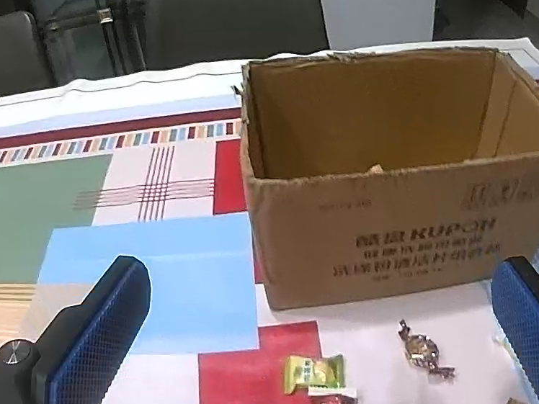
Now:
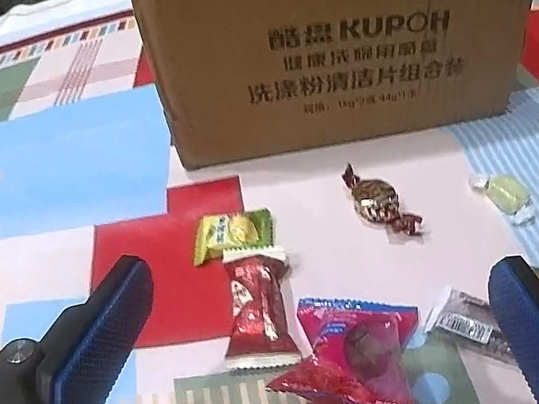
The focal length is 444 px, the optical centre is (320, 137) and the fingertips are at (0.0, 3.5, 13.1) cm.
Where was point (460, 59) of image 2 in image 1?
[498, 244]
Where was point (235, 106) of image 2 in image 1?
[321, 276]
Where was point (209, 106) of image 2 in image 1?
[300, 276]
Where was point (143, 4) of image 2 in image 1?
[260, 215]
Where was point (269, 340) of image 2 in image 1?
out of view
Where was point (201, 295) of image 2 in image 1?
out of view
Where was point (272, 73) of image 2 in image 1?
[353, 259]
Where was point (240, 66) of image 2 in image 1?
[330, 255]
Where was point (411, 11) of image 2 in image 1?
[466, 220]
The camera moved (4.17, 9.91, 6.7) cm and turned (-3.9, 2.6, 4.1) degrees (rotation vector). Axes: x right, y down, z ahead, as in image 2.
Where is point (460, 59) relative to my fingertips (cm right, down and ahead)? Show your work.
Same point in image 1: (498, 244)
Lens distortion: too large to triangulate
Estimated depth: about 26.2 cm
Right of the camera: about 8.7 cm
Down from the camera: about -4.8 cm
Offset = (right, down, depth) - fingertips = (8.7, -4.8, 26.2) - (0.0, 3.5, 13.1) = (8.7, -8.3, 13.1) cm
Would the fingertips close on that exact spot? no
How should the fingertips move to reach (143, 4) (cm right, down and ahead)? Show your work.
Same point in image 1: (260, 215)
Lens distortion: too large to triangulate
Estimated depth: about 20.0 cm
Right of the camera: about -8.7 cm
Down from the camera: about -6.6 cm
Offset = (right, down, depth) - fingertips = (-8.7, -6.6, 20.0) - (0.0, 3.5, 13.1) = (-8.7, -10.1, 6.9) cm
Would the fingertips close on that exact spot? no
